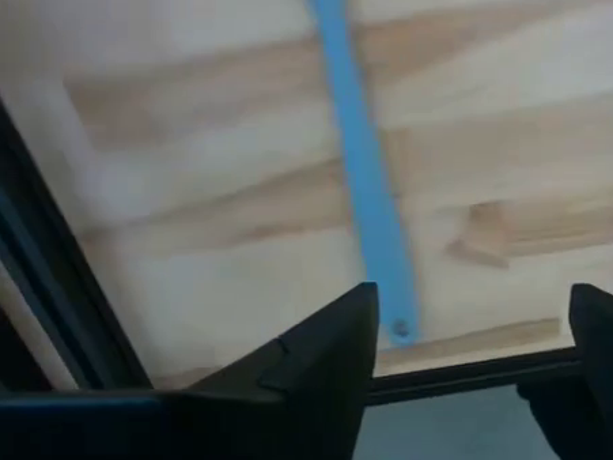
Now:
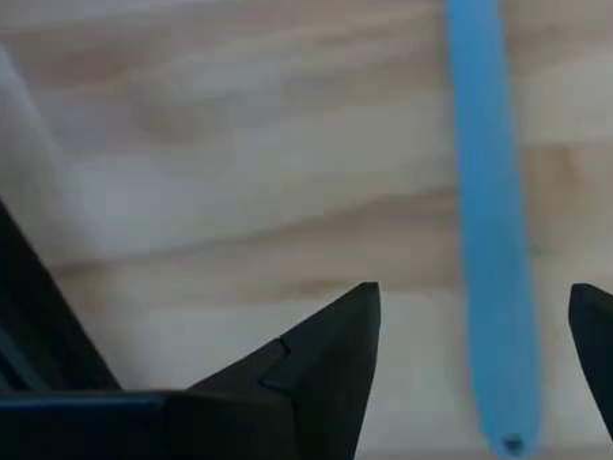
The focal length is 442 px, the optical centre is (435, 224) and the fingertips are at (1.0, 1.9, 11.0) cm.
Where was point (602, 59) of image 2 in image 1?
[416, 79]
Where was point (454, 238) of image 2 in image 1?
[343, 190]
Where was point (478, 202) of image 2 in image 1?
[355, 165]
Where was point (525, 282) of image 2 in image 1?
[391, 215]
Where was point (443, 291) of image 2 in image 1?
[340, 227]
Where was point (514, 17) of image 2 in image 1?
[364, 57]
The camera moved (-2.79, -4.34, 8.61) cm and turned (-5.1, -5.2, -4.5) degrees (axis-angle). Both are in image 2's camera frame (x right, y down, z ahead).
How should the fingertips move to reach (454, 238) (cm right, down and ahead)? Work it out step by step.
Match in image 1: (343, 190)
Lens distortion: small
Without the rotation = (343, 190) rotated by (5.1, 5.2, 4.5) degrees = (388, 145)
Shift in y = 145 - 238 = -93 px
Pixels from centre = 145 - 224 = -79 px
Depth = (focal length × move down - pixels from centre × move ahead) / shift = (442 × (-4.34) - (-79) × 8.61) / (-93) = (-1918.28 - (-680.19)) / (-93) = -1238.09 / (-93) = 13.3 cm
Right of the camera = (x - centre x) × depth / focal length = (454 - 435) × 13.3 / 442 = 0.6 cm
Down from the camera = (y - centre y) × depth / focal length = (238 - 224) × 13.3 / 442 = 0.4 cm
Offset = (right, down, depth) - fingertips = (0.6, 0.4, 13.3) - (1.0, 1.9, 11.0) = (-0.4, -1.5, 2.3) cm
Between the fingers? no
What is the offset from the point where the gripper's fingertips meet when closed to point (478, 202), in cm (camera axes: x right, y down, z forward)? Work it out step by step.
Match in image 1: (355, 165)
Lens distortion: small
Without the rotation = (355, 165) rotated by (5.1, 5.2, 4.5) degrees = (401, 121)
Shift in y = 121 - 202 = -81 px
Pixels from centre = 121 - 224 = -103 px
Depth = (focal length × move down - pixels from centre × move ahead) / shift = (442 × (-4.34) - (-103) × 8.61) / (-81) = (-1918.28 - (-886.83)) / (-81) = -1031.45 / (-81) = 12.7 cm
Right of the camera = (x - centre x) × depth / focal length = (478 - 435) × 12.7 / 442 = 1.2 cm
Down from the camera = (y - centre y) × depth / focal length = (202 - 224) × 12.7 / 442 = -0.6 cm
Offset = (right, down, depth) - fingertips = (1.2, -0.6, 12.7) - (1.0, 1.9, 11.0) = (0.2, -2.5, 1.7) cm
Between the fingers? no
